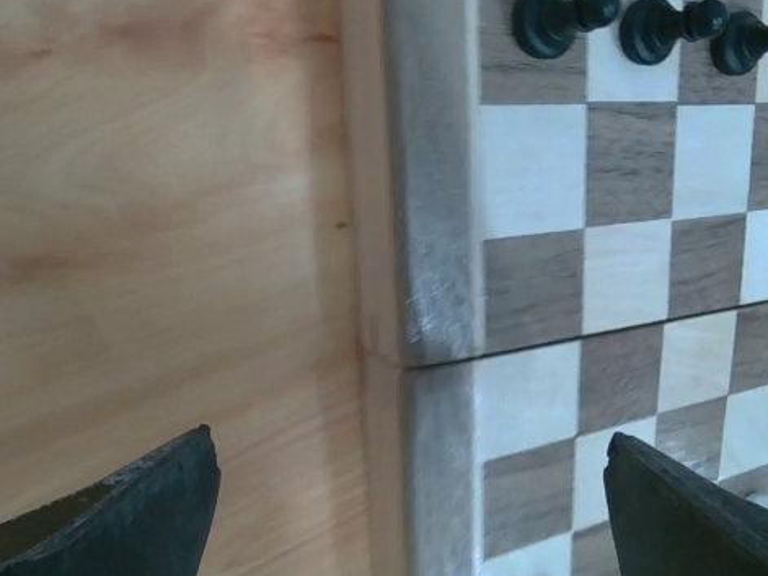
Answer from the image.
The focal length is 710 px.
**What is the lateral distance, with direction, from the gripper tips to the board at 693,211 (inches)? Answer in a sentence.**
Seen from the wrist camera, the board at 693,211 is offset from the fingertips by 3.1 inches to the right.

**In gripper-forward terms, how far away is the board at 693,211 from the tips (inches)? Answer in a sentence.**
The approach depth from the fingertips to the board at 693,211 is about 3.0 inches.

